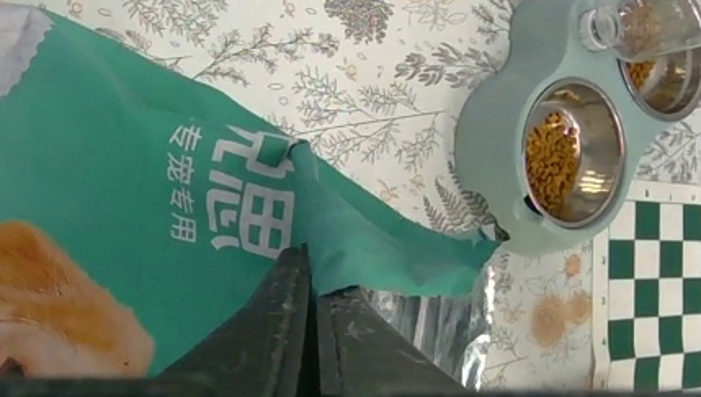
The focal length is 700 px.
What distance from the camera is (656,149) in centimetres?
70.4

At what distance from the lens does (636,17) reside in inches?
22.31

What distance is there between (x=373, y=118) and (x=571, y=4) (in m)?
0.195

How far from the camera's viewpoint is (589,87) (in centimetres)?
57.6

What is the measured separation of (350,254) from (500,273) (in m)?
0.481

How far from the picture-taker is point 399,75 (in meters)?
0.541

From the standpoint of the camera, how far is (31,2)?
1.320ft

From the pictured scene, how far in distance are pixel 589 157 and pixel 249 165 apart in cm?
49.6

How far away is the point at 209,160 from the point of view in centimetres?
16.2

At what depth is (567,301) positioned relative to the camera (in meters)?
0.635

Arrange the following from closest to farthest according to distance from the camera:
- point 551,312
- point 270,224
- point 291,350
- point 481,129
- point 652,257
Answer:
1. point 291,350
2. point 270,224
3. point 481,129
4. point 551,312
5. point 652,257

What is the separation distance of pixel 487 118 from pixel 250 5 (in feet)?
0.673

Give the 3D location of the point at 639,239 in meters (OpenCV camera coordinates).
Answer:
(0.277, 0.039, 0.686)

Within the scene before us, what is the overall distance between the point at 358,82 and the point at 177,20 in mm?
142

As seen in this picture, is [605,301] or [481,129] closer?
[481,129]

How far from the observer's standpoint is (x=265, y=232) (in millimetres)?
155

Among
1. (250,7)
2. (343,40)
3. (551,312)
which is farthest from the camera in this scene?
(551,312)

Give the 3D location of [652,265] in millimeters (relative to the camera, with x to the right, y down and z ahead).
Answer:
(293, 65, 695)

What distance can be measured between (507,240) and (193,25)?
1.008 ft

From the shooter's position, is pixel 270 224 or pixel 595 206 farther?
pixel 595 206

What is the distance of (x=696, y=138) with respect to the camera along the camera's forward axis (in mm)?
741

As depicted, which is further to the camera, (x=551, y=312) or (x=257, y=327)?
(x=551, y=312)

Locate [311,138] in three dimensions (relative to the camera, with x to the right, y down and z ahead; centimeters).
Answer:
(-2.8, -4.3, 50.0)
